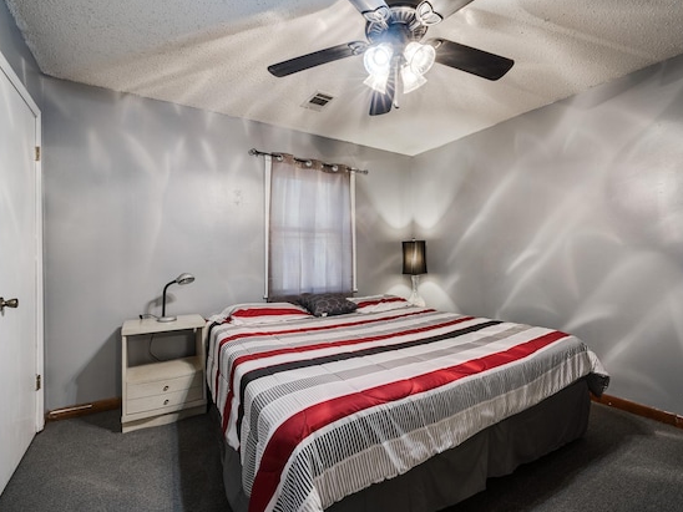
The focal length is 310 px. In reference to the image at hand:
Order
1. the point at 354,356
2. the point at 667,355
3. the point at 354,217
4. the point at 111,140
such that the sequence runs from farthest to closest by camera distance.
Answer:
1. the point at 354,217
2. the point at 111,140
3. the point at 667,355
4. the point at 354,356

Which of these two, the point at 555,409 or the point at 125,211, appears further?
the point at 125,211

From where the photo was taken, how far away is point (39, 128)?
2177 mm

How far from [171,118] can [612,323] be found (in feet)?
12.9

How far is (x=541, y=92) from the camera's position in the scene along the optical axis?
8.33 ft

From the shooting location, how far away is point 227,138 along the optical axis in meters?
2.89

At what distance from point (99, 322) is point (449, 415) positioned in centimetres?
256

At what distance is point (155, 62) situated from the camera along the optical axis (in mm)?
2147

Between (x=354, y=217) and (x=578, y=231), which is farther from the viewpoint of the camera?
(x=354, y=217)

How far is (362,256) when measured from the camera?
3642mm

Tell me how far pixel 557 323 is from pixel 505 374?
1.62m

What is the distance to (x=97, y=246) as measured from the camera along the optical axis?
2.40m

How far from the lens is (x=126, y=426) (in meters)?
2.07

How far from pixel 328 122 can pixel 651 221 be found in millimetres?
2727

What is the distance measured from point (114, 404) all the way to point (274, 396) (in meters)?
2.03

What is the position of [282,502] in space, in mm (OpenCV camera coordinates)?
(-180, 756, 943)

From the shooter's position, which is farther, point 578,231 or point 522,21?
point 578,231

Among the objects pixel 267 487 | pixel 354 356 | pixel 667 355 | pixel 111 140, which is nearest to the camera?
pixel 267 487

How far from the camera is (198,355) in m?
2.46

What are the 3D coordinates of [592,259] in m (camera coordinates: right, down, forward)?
(2.02, 0.03, 2.44)

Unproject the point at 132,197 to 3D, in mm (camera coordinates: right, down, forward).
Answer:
(-1667, -468, 2517)

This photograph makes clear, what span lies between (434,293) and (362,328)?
192cm

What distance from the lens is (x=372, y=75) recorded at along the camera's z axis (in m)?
1.64
